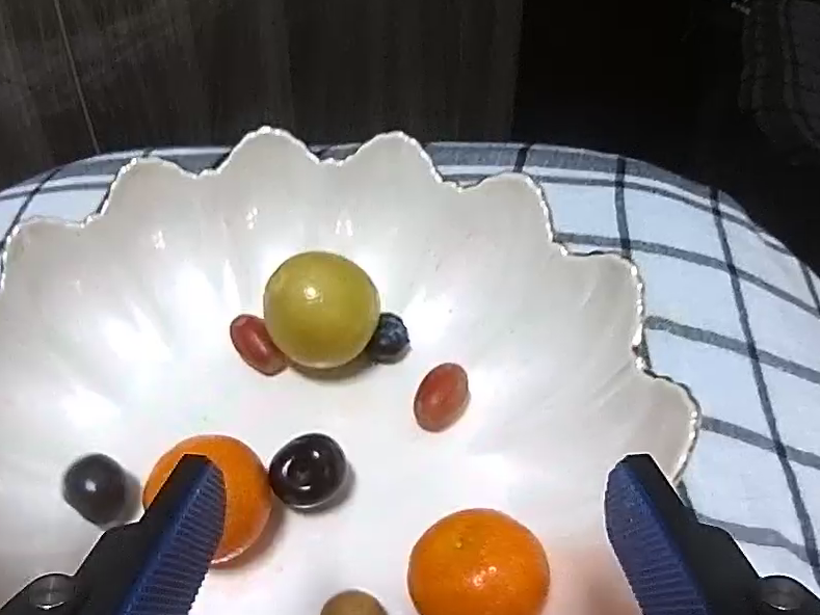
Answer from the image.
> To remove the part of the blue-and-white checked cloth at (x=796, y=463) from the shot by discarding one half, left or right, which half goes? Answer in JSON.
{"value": "right"}
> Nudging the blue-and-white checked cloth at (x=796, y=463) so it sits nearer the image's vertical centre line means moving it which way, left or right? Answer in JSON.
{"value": "left"}
